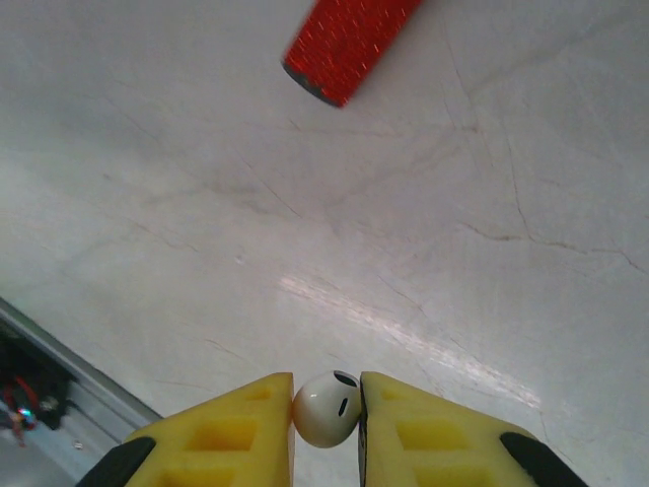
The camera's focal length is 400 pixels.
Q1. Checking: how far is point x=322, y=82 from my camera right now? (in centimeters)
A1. Estimated at 18.2cm.

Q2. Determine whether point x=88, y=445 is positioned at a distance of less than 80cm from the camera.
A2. yes

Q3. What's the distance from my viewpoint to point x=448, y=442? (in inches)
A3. Close to 2.8in.

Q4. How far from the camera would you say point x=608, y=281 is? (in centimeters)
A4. It's roughly 17.5cm from the lens.

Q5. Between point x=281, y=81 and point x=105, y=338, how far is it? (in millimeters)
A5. Looks like 265mm.

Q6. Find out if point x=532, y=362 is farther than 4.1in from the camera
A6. yes

